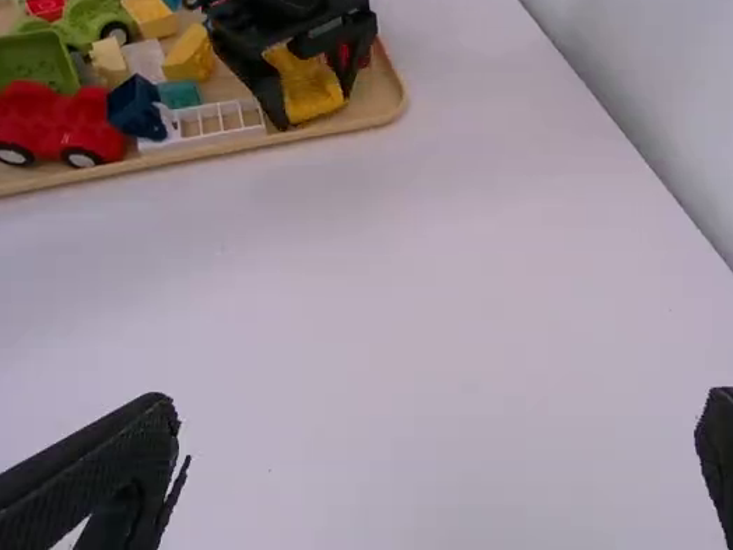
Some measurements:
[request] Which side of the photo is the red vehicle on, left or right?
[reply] left
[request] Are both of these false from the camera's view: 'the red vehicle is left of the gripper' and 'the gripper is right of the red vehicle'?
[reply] no
